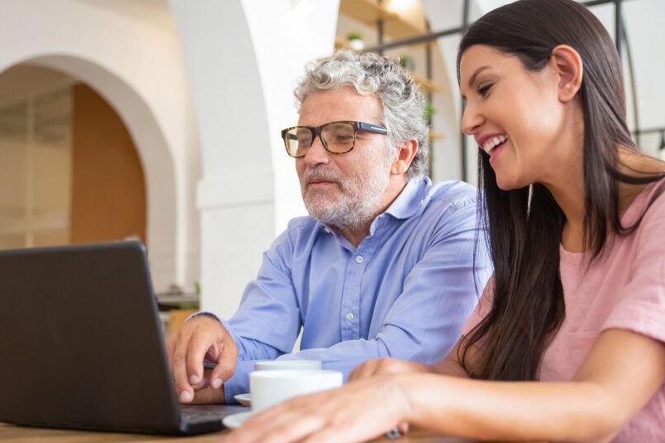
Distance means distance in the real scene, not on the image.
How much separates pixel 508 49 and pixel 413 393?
24.9 inches

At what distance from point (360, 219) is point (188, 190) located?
6670mm

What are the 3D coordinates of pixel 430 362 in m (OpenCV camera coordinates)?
(0.19, 0.28, 1.56)

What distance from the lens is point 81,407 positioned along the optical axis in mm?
968

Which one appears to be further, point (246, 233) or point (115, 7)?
point (115, 7)

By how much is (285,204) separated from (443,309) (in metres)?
2.58

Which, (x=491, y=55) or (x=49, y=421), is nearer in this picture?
(x=49, y=421)

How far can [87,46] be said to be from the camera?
770cm

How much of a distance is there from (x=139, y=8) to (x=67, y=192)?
12.0ft

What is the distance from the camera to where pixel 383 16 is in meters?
6.90

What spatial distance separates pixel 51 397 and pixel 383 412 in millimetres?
465

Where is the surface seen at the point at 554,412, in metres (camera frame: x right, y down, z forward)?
(0.23, 0.20, 0.83)

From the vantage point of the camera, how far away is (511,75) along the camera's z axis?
3.98ft

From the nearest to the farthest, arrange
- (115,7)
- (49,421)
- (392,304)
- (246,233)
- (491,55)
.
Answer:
(49,421)
(491,55)
(392,304)
(246,233)
(115,7)

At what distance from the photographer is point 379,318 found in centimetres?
179

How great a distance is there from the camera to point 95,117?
9331 mm

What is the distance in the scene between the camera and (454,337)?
1.61m

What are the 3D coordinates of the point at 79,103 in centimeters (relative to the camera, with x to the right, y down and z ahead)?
(-302, -141, 954)

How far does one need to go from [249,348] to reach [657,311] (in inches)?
43.2

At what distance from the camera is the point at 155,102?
829 cm

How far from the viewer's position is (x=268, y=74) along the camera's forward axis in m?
4.10

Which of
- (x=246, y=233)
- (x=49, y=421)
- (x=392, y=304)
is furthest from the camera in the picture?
(x=246, y=233)

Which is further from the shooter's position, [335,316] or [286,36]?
[286,36]
